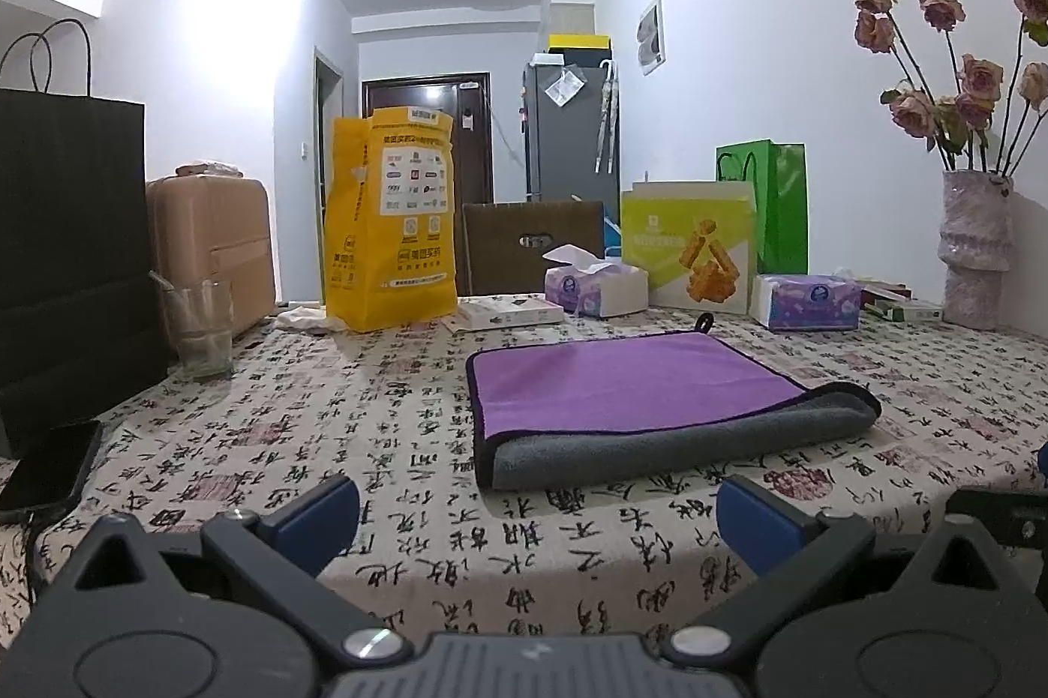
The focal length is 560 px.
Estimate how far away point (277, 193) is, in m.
2.75
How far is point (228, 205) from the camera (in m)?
0.66
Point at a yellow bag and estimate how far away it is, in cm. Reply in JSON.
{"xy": [393, 226], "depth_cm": 71.6}
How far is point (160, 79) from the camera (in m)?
2.41
